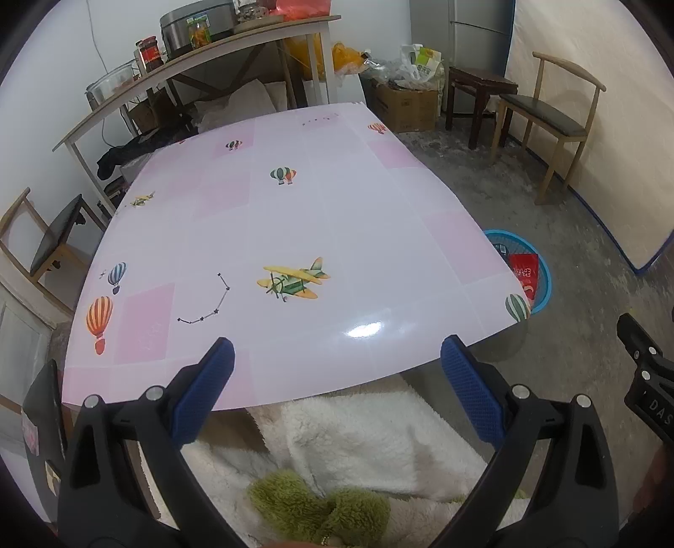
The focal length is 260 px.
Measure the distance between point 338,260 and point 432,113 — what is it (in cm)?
151.8

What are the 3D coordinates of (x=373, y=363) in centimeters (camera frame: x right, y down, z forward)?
(2.7, 7.4, 19.1)

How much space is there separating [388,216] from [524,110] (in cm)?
108.9

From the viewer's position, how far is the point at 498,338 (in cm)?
62.9

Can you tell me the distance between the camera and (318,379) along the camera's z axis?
18.8 cm

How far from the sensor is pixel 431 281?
0.749ft

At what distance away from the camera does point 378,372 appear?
7.32 inches

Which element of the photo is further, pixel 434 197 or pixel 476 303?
pixel 434 197

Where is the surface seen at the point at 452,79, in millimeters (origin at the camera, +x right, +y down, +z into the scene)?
(653, -1088, 1082)

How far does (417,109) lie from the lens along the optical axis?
4.182ft

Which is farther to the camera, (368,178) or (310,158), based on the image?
(310,158)

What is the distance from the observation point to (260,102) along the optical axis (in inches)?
44.01

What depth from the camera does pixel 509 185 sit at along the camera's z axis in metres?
1.026

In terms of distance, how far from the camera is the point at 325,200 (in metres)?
0.313

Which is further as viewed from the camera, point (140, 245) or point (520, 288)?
point (140, 245)

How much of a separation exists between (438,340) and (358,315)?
0.071 metres

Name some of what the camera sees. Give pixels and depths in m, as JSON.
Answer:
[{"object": "white fleece blanket", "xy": [380, 439], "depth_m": 0.162}, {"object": "basket", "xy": [544, 291], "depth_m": 0.483}]

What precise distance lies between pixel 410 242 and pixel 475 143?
1356 millimetres
